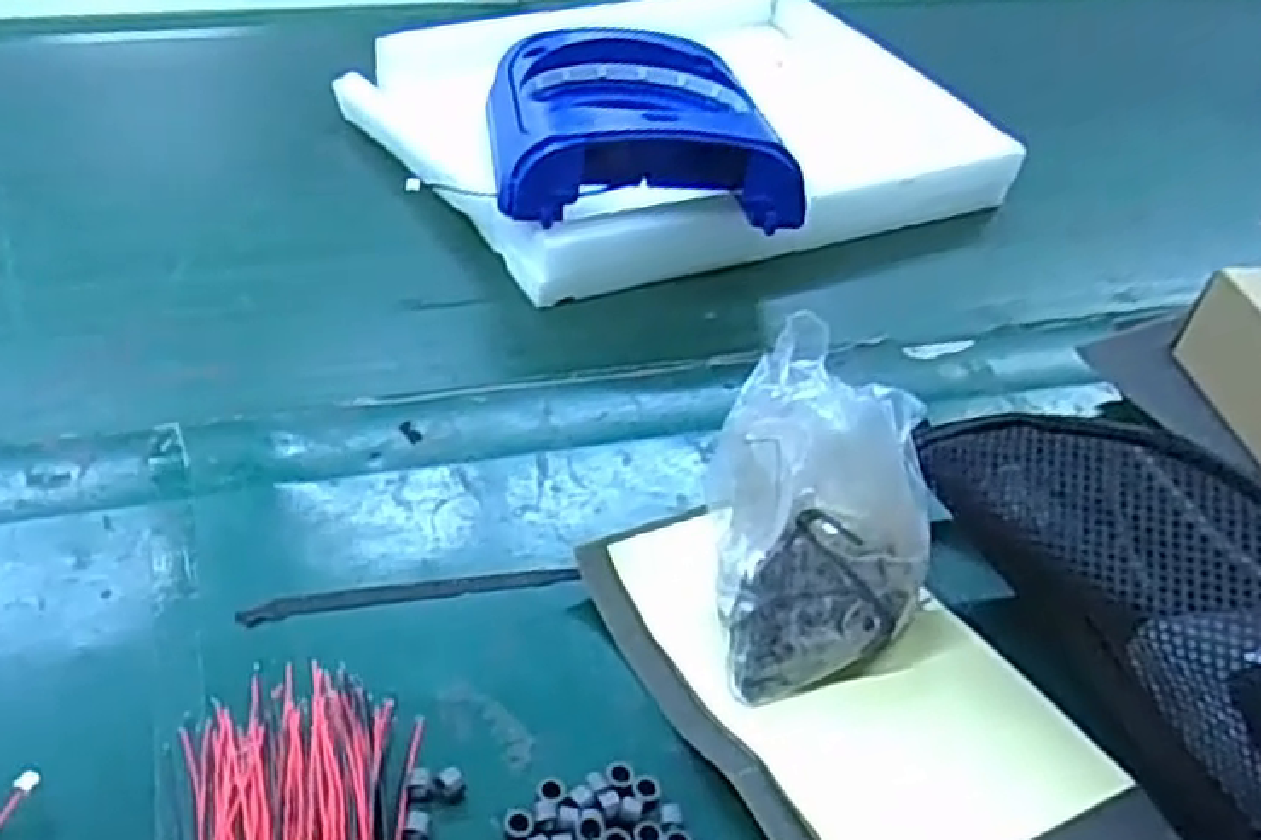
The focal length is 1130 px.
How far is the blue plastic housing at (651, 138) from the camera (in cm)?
68.8
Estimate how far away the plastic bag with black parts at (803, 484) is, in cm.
44.6
